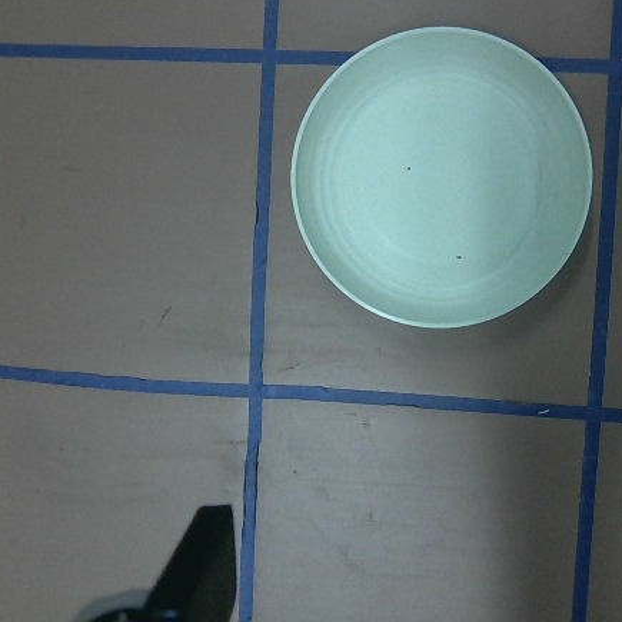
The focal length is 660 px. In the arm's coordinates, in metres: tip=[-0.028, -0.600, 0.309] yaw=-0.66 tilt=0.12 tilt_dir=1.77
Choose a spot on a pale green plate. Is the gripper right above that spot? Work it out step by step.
Pale green plate: pixel (442, 156)
Going straight down, the gripper lands at: (437, 348)
Offset right in the image ~ 0.004 m
Offset up in the image ~ 0.136 m
Image right, in the arm's axes = (cos(yaw), sin(yaw)) = (cos(-0.66), sin(-0.66)) = (0.790, -0.613)
Image up, in the arm's axes = (-sin(yaw), cos(yaw)) = (0.613, 0.790)
Move = offset right * image right + offset up * image up = 0.004 * (0.790, -0.613) + 0.136 * (0.613, 0.790) = (0.087, 0.105) m
New position = tip + move = (-0.028, -0.600) + (0.087, 0.105) = (0.059, -0.495) m
Distance to move = sqrt(0.087**2 + 0.105**2) = 0.136 m
Lined up (within 0.02 m)? 0.136 >= 0.02, so no
